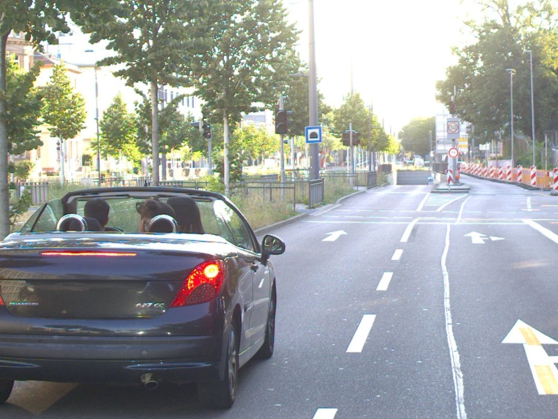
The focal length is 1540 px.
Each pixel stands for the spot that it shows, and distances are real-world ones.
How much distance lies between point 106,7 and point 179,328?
10182 millimetres

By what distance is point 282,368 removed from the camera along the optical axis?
11658 millimetres

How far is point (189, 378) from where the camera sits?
8839 millimetres

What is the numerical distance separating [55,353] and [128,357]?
0.41 m

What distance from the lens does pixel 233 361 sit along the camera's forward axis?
9359mm

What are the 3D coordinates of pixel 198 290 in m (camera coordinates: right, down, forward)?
(-0.47, 0.47, 9.01)

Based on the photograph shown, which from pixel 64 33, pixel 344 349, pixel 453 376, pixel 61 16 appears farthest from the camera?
pixel 64 33

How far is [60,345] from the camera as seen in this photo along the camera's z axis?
8.83 meters

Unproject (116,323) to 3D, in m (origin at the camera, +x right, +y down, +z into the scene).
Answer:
(-0.93, 0.65, 8.84)

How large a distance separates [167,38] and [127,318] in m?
20.1

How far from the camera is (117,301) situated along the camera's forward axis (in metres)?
8.85

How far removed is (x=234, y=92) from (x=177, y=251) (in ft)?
98.3

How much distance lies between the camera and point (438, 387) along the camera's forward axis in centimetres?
1066

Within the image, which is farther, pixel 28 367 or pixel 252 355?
pixel 252 355

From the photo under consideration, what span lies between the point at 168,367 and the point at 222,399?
1.59 ft

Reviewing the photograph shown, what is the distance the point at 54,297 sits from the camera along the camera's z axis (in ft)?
29.1

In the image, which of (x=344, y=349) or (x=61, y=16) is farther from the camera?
(x=61, y=16)

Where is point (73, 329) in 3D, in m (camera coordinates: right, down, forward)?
(-1.18, 0.68, 8.85)

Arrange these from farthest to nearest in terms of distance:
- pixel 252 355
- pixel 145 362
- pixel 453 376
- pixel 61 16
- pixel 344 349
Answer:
1. pixel 61 16
2. pixel 344 349
3. pixel 453 376
4. pixel 252 355
5. pixel 145 362

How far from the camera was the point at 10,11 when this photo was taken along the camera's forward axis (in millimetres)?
18305

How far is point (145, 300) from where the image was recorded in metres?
8.86

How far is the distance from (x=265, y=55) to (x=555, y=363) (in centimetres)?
2581
